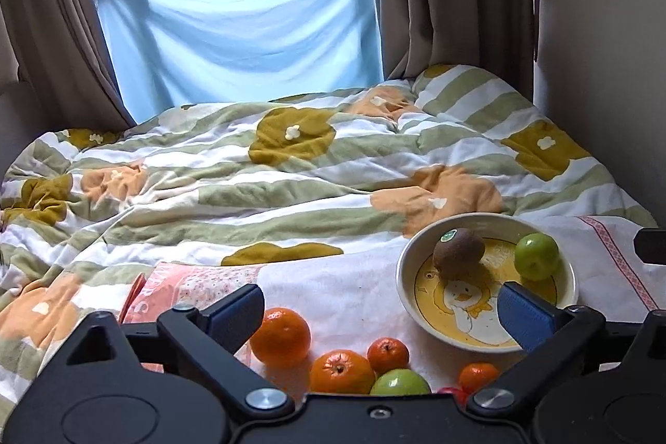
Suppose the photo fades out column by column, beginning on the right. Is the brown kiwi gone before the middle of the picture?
yes
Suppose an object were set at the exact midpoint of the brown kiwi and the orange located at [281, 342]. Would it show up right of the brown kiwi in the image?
no
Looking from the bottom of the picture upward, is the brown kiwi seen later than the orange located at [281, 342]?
yes
